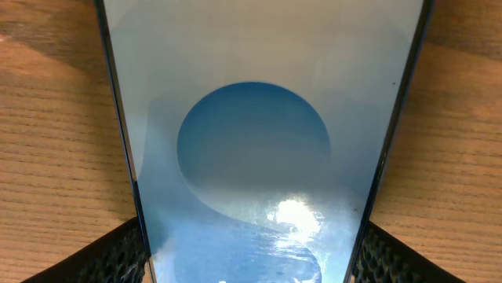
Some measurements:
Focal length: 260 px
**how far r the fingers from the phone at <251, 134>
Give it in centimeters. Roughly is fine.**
4 cm

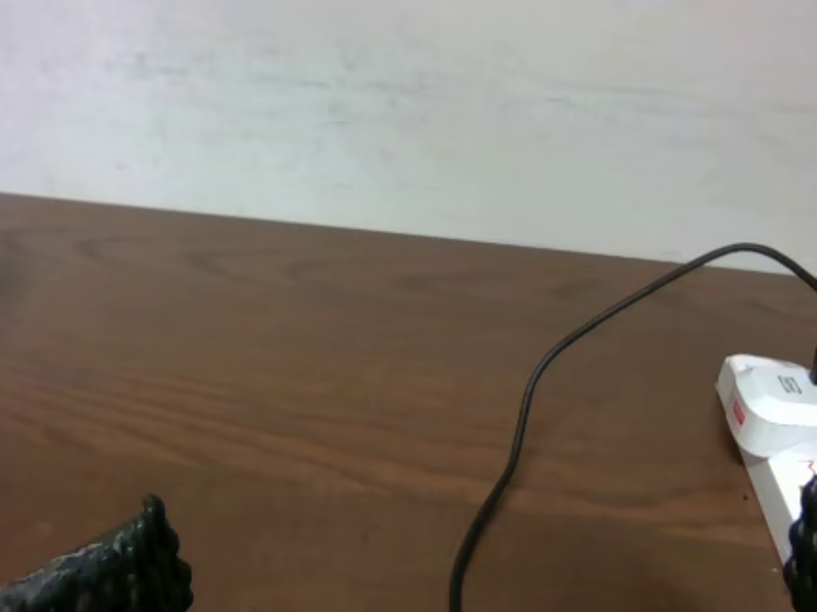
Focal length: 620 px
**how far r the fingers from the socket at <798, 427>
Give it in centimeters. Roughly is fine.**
28 cm

